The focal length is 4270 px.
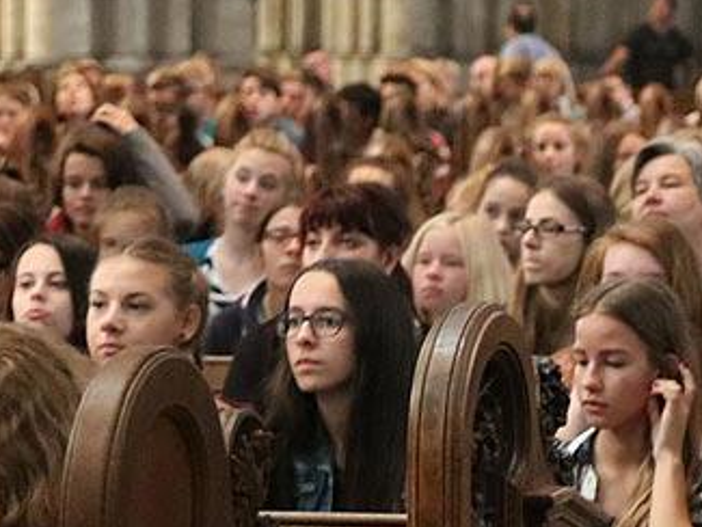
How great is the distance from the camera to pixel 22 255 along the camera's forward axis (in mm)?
11255

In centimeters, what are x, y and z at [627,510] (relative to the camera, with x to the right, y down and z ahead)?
(58, 52, 893)

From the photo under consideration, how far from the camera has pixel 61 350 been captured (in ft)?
26.2

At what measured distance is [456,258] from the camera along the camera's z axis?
38.3 feet

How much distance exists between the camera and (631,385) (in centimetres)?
882

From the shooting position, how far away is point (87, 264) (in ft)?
37.6

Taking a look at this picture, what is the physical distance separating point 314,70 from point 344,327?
21.6 metres

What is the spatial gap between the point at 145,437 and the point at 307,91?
1736 cm

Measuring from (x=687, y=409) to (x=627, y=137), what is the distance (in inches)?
397

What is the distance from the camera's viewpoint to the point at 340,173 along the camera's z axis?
19.1 m

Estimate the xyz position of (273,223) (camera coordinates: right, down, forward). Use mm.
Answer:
(-233, -120, 12798)

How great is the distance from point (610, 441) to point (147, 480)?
7.63 feet

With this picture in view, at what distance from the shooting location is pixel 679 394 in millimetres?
8702

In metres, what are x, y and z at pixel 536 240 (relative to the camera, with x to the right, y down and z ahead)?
(0.53, -0.07, 12.28)

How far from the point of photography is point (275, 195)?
13.5m

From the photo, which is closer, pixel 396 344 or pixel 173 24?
pixel 396 344

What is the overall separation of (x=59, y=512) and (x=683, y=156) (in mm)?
7038

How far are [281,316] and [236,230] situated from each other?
3.55 m

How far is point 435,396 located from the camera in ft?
25.2
